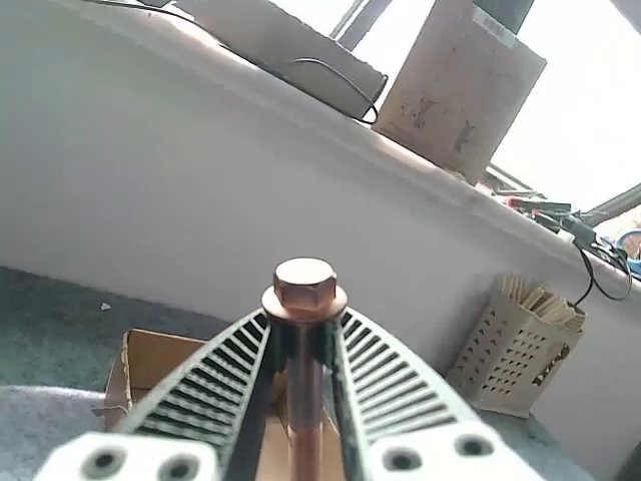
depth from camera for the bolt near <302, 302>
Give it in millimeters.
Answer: 118
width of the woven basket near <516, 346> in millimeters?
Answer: 135
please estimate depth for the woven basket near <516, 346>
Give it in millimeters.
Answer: 619
